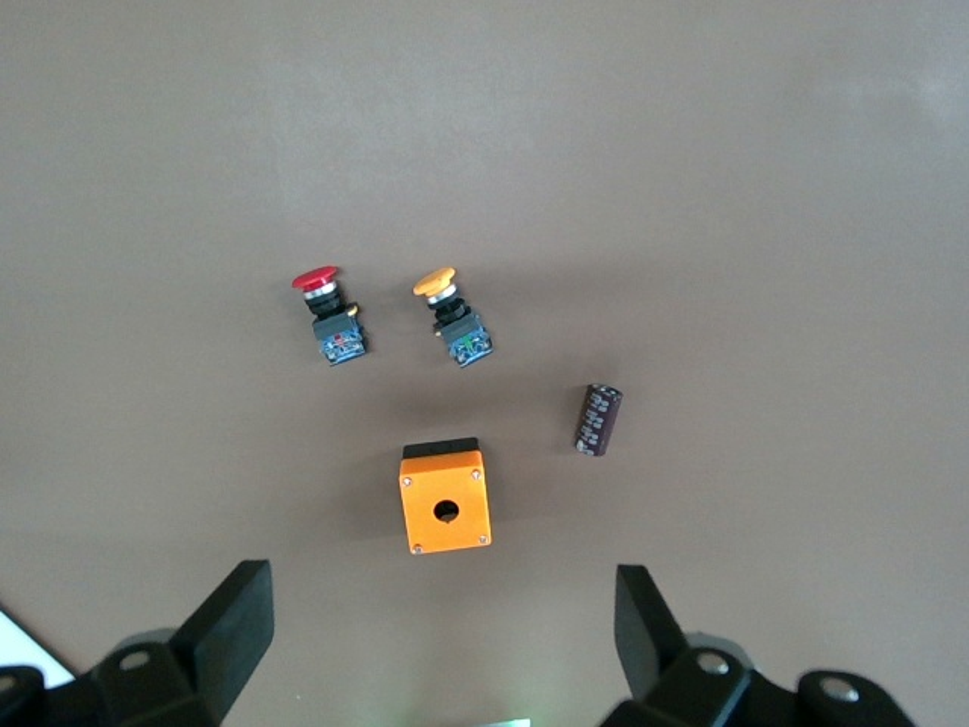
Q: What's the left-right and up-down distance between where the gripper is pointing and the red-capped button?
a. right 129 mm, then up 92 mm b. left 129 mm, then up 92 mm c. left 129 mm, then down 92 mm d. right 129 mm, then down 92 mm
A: b
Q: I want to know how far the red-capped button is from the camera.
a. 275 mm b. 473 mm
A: b
